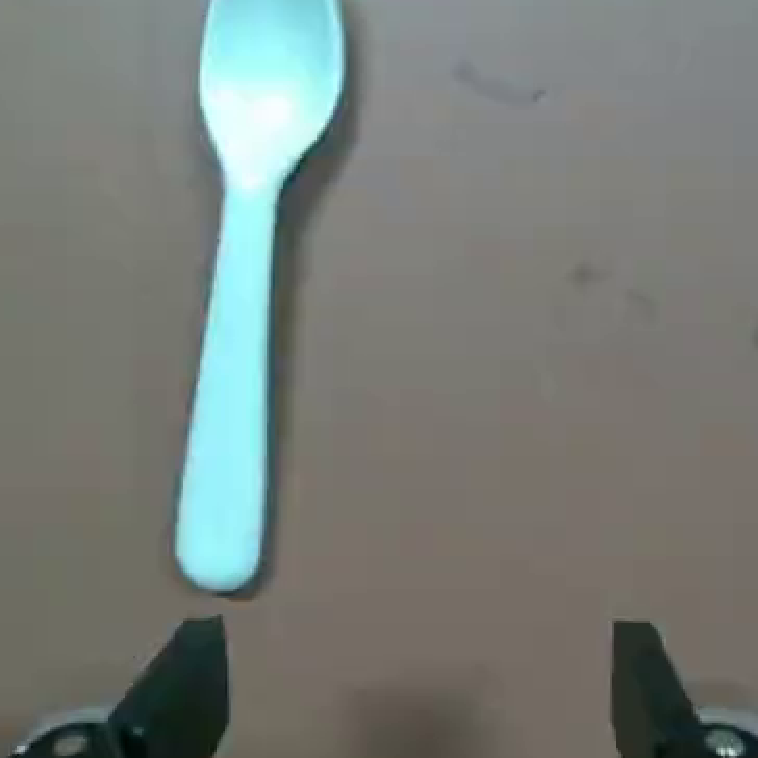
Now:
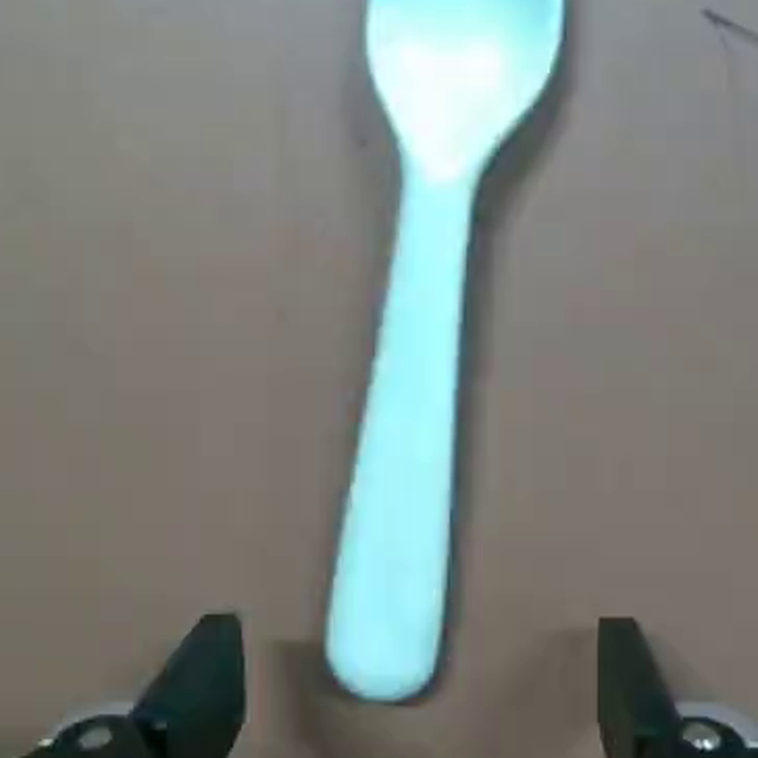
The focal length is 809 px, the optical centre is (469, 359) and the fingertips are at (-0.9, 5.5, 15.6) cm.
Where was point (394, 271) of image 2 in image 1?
[214, 262]
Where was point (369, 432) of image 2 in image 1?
[203, 388]
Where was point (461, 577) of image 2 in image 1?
[278, 497]
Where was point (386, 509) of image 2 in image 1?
[217, 442]
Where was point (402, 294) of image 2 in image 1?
[224, 281]
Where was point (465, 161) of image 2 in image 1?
[268, 177]
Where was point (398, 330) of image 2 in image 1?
[221, 310]
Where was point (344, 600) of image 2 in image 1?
[188, 514]
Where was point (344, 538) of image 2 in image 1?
[188, 466]
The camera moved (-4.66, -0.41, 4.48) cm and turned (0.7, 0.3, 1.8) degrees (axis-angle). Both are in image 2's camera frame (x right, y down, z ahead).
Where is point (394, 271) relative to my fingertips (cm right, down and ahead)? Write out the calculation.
In image 1: (214, 262)
Lens distortion: small
Without the rotation = (214, 262) rotated by (-0.7, -0.3, -1.8) degrees = (207, 280)
Shift in x = 207 − 394 = -187 px
Pixels from centre = 207 − 469 = -262 px
Depth = (focal length × move right − pixels from centre × move ahead) ÷ shift = (809 × (-4.66) − (-262) × 4.48) ÷ (-187) = (-3769.94 − (-1173.76)) ÷ (-187) = -2596.18 ÷ (-187) = 13.9 cm
Right of the camera = (x − centre x) × depth ÷ focal length = (394 − 469) × 13.9 ÷ 809 = -1.3 cm
Down from the camera = (y − centre y) × depth ÷ focal length = (271 − 359) × 13.9 ÷ 809 = -1.5 cm
Offset = (right, down, depth) − fingertips = (-1.3, -1.5, 13.9) − (-0.9, 5.5, 15.6) = (-0.4, -7.0, -1.7) cm
Would the fingertips close on that exact spot? no
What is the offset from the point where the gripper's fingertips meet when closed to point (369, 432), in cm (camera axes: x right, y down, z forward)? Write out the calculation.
In image 1: (203, 388)
Lens distortion: small
Without the rotation = (203, 388) rotated by (-0.7, -0.3, -1.8) degrees = (199, 406)
Shift in x = 199 − 369 = -170 px
Pixels from centre = 199 − 469 = -270 px
Depth = (focal length × move right − pixels from centre × move ahead) ÷ shift = (809 × (-4.66) − (-270) × 4.48) ÷ (-170) = (-3769.94 − (-1209.6)) ÷ (-170) = -2560.34 ÷ (-170) = 15.1 cm
Right of the camera = (x − centre x) × depth ÷ focal length = (369 − 469) × 15.1 ÷ 809 = -1.9 cm
Down from the camera = (y − centre y) × depth ÷ focal length = (432 − 359) × 15.1 ÷ 809 = 1.4 cm
Offset = (right, down, depth) − fingertips = (-1.9, 1.4, 15.1) − (-0.9, 5.5, 15.6) = (-1.0, -4.1, -0.5) cm
Would the fingertips close on that exact spot? no
